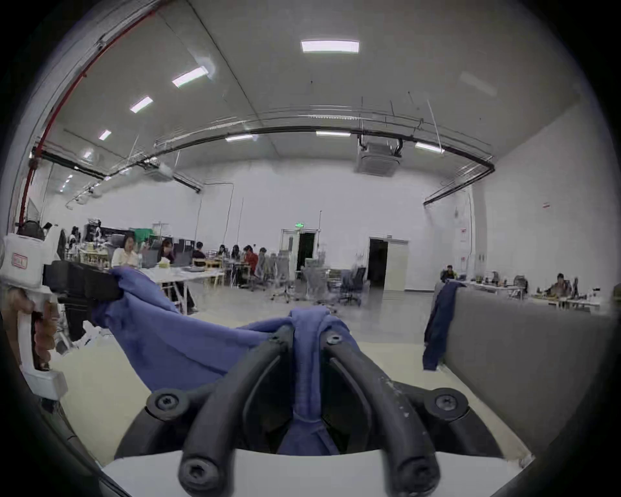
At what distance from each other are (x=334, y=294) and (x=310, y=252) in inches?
158.88

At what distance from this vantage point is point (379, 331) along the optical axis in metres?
2.730

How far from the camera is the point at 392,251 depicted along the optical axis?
690.3 centimetres

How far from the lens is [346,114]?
432.5 cm

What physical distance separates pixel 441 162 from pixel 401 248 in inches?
154.83

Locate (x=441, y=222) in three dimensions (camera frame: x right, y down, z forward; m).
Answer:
(5.636, -1.133, 6.617)

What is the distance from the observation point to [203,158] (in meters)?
7.410

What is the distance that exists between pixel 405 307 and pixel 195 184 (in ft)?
33.838

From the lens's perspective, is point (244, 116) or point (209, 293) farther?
point (244, 116)

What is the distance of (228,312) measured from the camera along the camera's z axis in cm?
289.9

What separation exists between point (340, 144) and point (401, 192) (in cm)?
319.7

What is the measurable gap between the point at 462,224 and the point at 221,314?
29.178 feet

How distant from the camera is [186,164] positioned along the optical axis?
7828 millimetres

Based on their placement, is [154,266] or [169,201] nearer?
[154,266]

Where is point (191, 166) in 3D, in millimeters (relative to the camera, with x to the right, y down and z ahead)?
(-6656, -4599, 8222)

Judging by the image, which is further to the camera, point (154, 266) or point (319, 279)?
point (319, 279)

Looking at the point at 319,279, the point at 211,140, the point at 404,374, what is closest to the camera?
the point at 404,374

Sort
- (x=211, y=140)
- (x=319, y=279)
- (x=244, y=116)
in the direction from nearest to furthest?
1. (x=319, y=279)
2. (x=211, y=140)
3. (x=244, y=116)

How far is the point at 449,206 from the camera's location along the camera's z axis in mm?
6573

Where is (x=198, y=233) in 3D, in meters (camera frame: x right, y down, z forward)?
(-5.481, -0.740, 7.871)

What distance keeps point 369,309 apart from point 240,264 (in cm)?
361.3

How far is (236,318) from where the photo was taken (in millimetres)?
2663

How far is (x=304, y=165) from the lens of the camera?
24.593 ft
